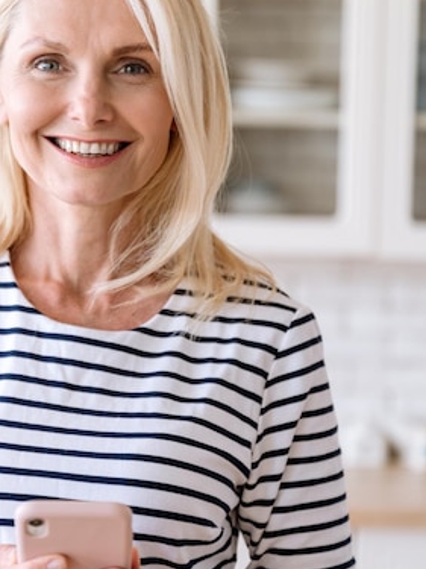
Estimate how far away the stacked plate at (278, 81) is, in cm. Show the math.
Opposite edges: (232, 93), (337, 93)
True size ≈ 24.5 cm
Size in the image = 337 - 232 = 105 px
Focal length ≈ 1240 px
Distance = focal length * true size / size in the image = 1240 * 24.5 / 105 = 289.3 cm
